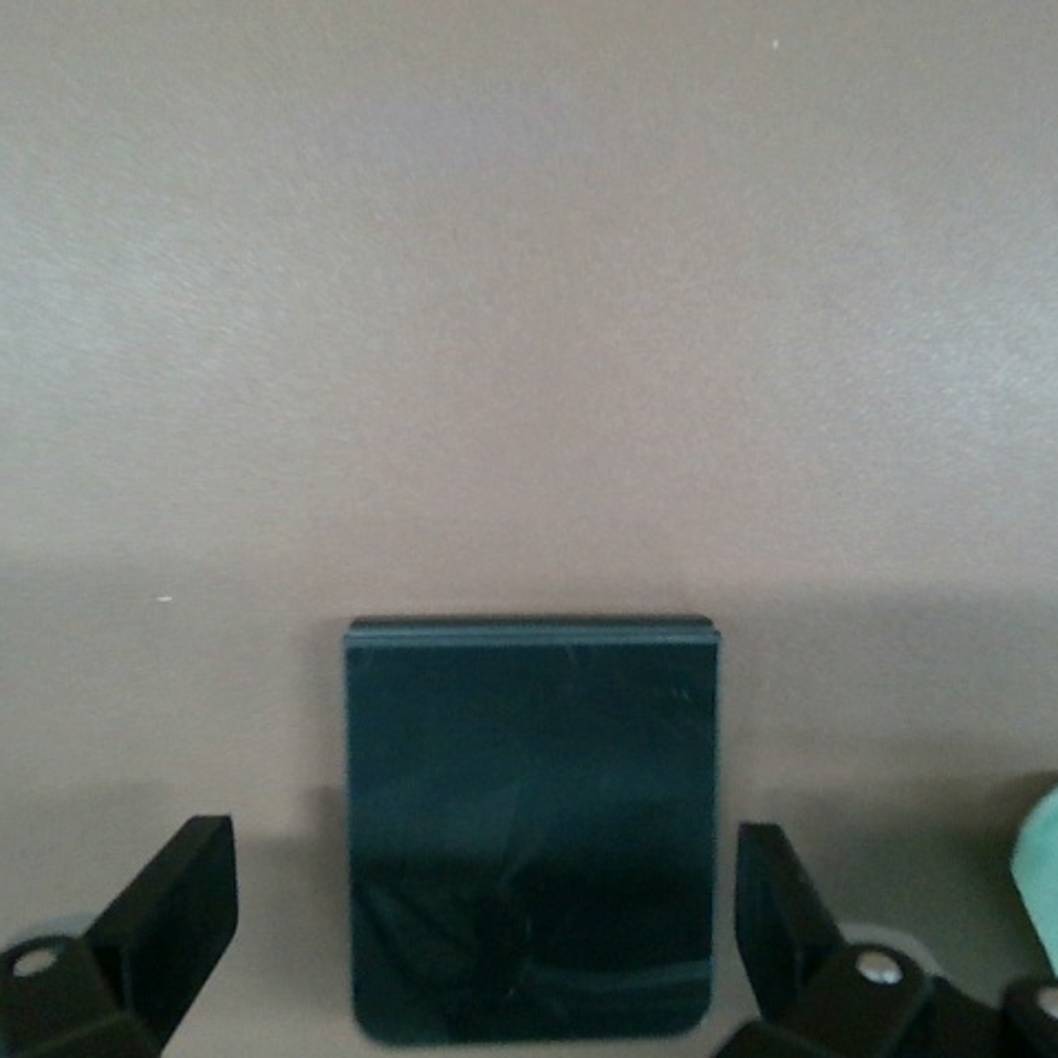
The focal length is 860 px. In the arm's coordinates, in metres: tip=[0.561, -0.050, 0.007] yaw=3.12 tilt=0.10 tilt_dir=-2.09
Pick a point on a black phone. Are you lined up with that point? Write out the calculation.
Black phone: at (532, 818)
Spot straight below the gripper: (493, 841)
Error right in the image ≈ 0.007 m
Error up in the image ≈ 0.003 m
Image right, in the arm's axes = (cos(yaw), sin(yaw)) = (cos(3.12), sin(3.12)) = (-1.000, 0.022)
Image up, in the arm's axes = (-sin(yaw), cos(yaw)) = (-0.022, -1.000)
Move = error right · image right + error up · image up = 0.007 · (-1.000, 0.022) + 0.003 · (-0.022, -1.000) = (-0.007, -0.003) m
Target = tip + move = (0.561, -0.050) + (-0.007, -0.003) = (0.554, -0.053) m
Distance to move = √((-0.007)² + (-0.003)²) = 0.008 m
Lined up (within 0.02 m)? 0.008 < 0.02, so yes
